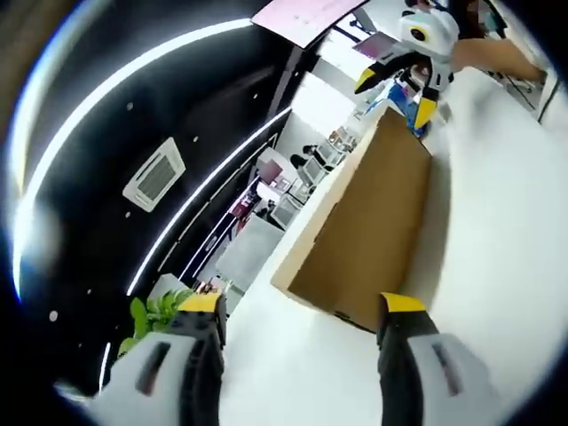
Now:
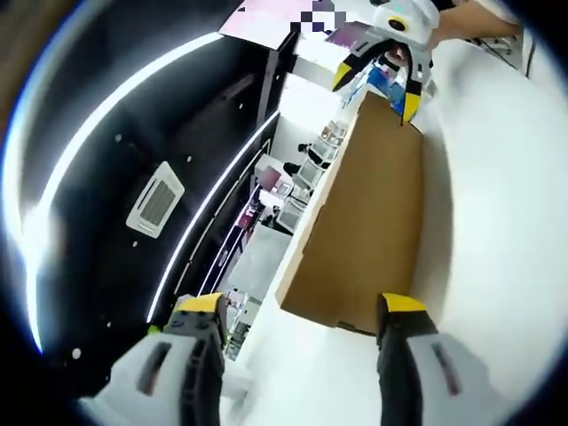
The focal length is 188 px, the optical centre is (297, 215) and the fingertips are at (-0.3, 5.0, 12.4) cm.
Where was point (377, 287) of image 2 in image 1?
[374, 282]
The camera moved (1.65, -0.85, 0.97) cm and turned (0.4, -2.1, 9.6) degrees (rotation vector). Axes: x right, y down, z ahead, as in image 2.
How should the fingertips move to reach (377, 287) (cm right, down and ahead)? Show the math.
Same point in image 1: (374, 282)
Lens distortion: too large to triangulate
Estimated depth ≈ 13.4 cm
Right of the camera ≈ 6.5 cm
Down from the camera ≈ 5.8 cm
From the fingertips = (right, down, depth) − fingertips = (6.5, 5.8, 13.4) − (-0.3, 5.0, 12.4) = (6.8, 0.8, 1.0) cm
Between the fingers? no
